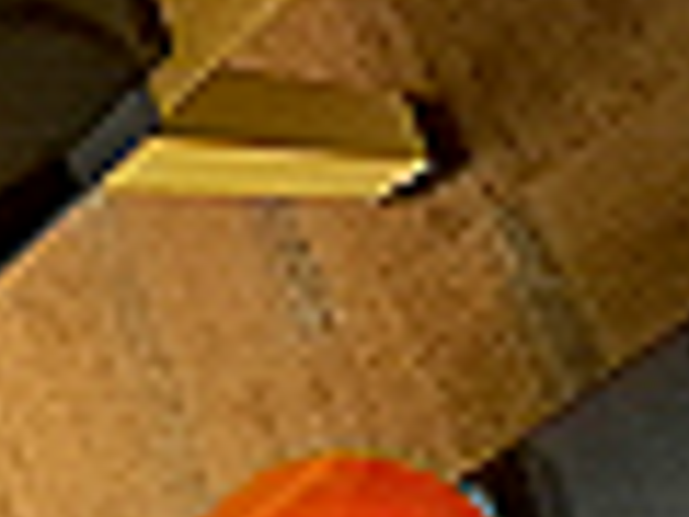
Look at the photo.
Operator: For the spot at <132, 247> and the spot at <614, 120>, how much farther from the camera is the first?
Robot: 0.56 m
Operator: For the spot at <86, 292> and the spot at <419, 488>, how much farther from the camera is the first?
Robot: 1.41 m
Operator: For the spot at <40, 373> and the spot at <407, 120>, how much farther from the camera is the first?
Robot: 0.69 m
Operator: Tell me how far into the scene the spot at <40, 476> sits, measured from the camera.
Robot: 1.70 m
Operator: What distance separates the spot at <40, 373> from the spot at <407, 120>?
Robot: 0.93 m
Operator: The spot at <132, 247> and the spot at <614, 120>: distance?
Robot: 0.78 m
